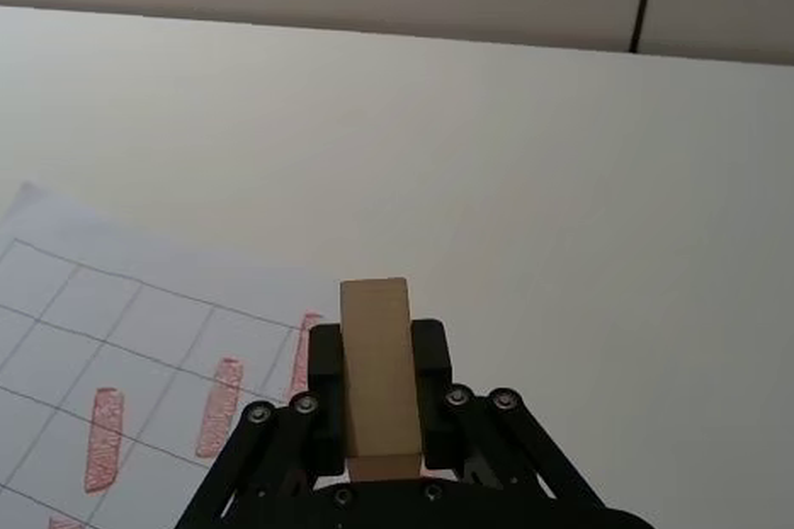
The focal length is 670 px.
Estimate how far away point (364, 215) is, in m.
0.331
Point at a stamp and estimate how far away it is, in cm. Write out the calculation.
Position in the image: (378, 376)
Edge pixels: (345, 381), (415, 376)
Size in the image = √((415 - 345)² + (381 - 376)²) = 70 px
Real size ≈ 1.7 cm
Distance = focal length · real size / size in the image = 670 · 1.7 / 70 = 16.3 cm
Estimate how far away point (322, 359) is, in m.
0.160
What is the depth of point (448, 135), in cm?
35.7
